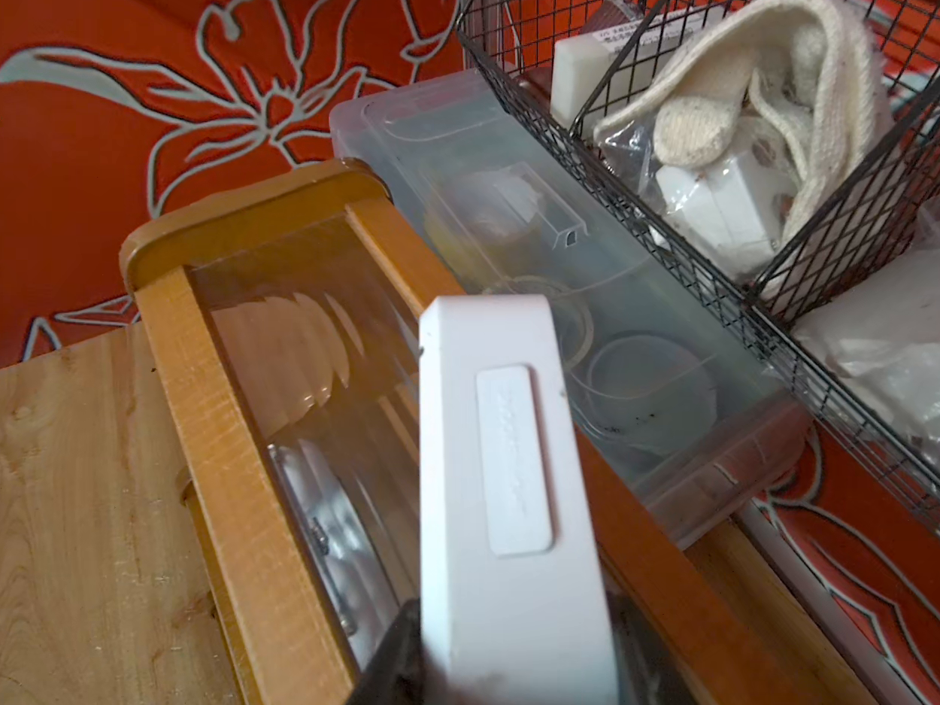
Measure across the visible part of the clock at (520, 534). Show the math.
Actual size ≈ 3.0 cm
Edges: (420, 538), (591, 532)
Size in pixels = √((591 - 420)² + (538 - 532)²) = 171 px
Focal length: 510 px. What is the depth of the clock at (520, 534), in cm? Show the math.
Depth = focal length · actual size / size in pixels = 510 · 3.0 / 171 = 8.9 cm
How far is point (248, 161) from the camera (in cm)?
57.6
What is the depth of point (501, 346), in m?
0.106
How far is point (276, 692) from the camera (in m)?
0.119
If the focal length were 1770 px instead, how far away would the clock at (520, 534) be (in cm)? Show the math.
Depth = focal length · actual size / size in pixels = 1770 · 3.0 / 171 = 31.1 cm
